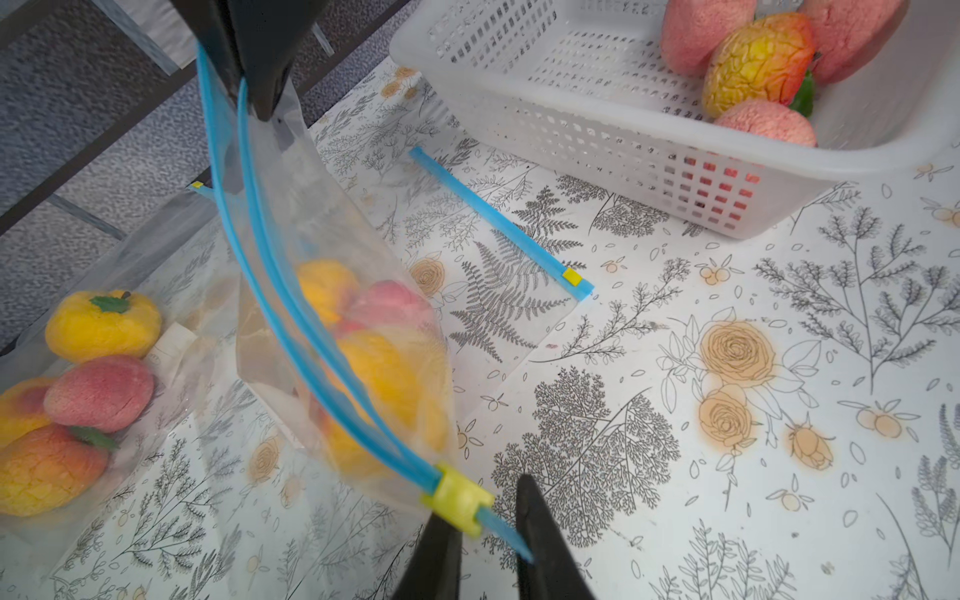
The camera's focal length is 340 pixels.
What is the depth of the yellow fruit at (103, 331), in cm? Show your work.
Physical size ≈ 5.6 cm
Opposite edges: (102, 292), (104, 355)
Size in the image = √((104 − 102)² + (355 − 292)²) = 63 px
Depth = focal length × physical size / size in the image = 340 × 5.6 / 63 = 30.2 cm
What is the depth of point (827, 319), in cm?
20.3
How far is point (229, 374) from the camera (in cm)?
32.3
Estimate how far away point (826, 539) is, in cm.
16.5
